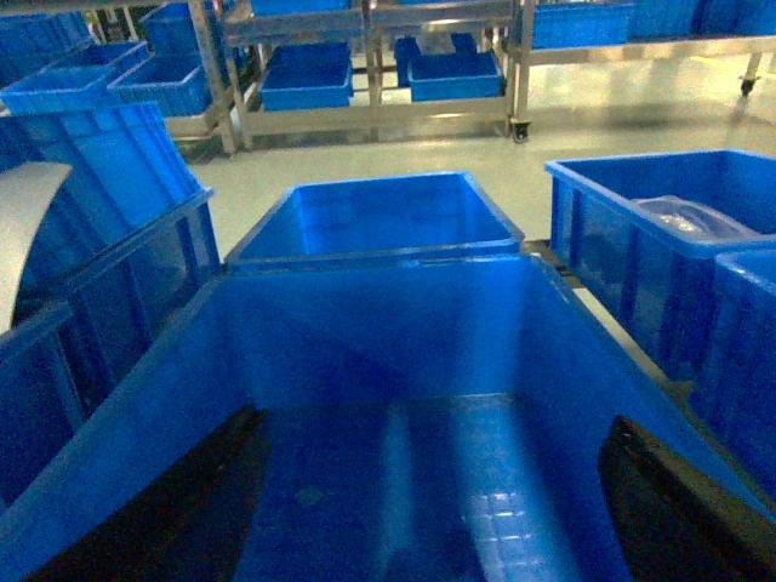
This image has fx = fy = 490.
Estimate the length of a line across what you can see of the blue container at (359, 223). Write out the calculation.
True size ≈ 31.8 cm
Edges: (249, 233), (500, 211)
Size in pixels = √((500 - 249)² + (233 - 211)²) = 252 px
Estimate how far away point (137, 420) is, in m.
0.304
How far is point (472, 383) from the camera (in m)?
0.519
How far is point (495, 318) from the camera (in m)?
0.491
